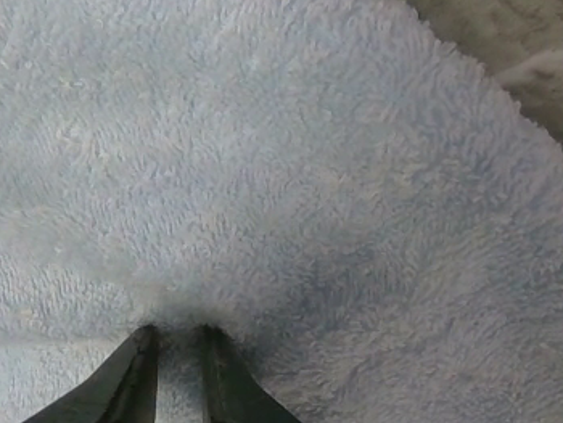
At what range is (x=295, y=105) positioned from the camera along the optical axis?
0.112m

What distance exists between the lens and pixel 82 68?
11.1 cm

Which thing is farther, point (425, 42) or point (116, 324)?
point (116, 324)

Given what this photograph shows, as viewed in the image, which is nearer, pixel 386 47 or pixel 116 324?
pixel 386 47

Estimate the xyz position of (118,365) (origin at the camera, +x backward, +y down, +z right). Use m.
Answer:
(-0.113, 0.029, -0.030)

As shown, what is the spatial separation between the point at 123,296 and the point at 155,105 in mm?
46

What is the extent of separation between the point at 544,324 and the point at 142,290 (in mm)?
83

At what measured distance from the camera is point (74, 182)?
122mm

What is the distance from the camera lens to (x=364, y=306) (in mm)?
133

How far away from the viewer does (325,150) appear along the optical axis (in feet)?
0.378

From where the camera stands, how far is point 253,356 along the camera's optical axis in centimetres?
14.2

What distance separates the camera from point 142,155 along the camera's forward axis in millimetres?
118

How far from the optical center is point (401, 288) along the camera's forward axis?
130 mm

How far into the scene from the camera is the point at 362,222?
122 millimetres

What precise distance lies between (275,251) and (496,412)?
6.3 centimetres

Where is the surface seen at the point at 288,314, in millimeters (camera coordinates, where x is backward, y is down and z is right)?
(-135, 22, 1)

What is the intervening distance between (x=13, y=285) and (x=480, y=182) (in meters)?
0.100

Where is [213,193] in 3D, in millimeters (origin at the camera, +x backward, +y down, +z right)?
(-121, -3, -13)

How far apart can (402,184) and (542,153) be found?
23 mm

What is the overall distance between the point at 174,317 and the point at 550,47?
88 millimetres

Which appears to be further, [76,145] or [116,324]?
[116,324]
